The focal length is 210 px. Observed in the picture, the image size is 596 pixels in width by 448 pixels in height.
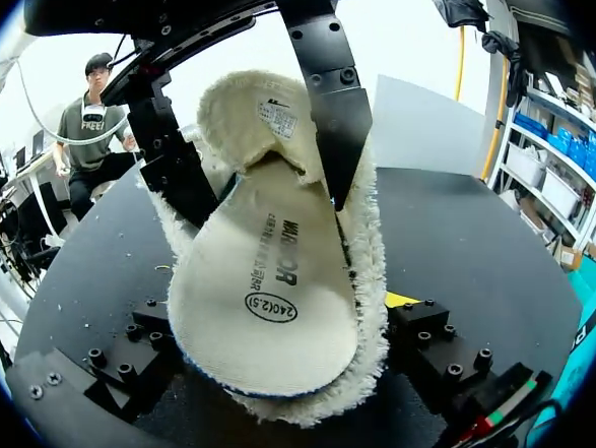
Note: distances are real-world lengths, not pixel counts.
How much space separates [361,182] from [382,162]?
0.254 metres

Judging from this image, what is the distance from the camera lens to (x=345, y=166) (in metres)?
0.084

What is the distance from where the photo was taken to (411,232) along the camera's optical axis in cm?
18.4

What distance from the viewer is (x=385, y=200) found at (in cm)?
22.7

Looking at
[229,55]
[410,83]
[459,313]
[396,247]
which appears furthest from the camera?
[229,55]

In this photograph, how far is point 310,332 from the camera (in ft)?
0.203

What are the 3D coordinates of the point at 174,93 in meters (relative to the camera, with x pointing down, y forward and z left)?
(-0.849, 1.046, 0.813)

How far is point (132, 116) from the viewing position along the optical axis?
7.2cm

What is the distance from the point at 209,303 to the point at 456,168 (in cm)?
46.2

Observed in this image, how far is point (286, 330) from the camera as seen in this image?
0.061m

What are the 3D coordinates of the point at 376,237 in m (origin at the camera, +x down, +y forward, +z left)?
(0.005, 0.083, -0.032)

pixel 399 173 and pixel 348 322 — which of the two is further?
pixel 399 173

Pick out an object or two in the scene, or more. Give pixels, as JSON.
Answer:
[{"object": "shoe", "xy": [236, 112]}]

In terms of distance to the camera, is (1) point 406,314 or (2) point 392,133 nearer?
(1) point 406,314

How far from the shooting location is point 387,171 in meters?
0.300

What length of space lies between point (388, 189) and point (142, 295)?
27.2 cm

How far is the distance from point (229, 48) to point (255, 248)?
4.671 feet

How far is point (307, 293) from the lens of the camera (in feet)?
0.244
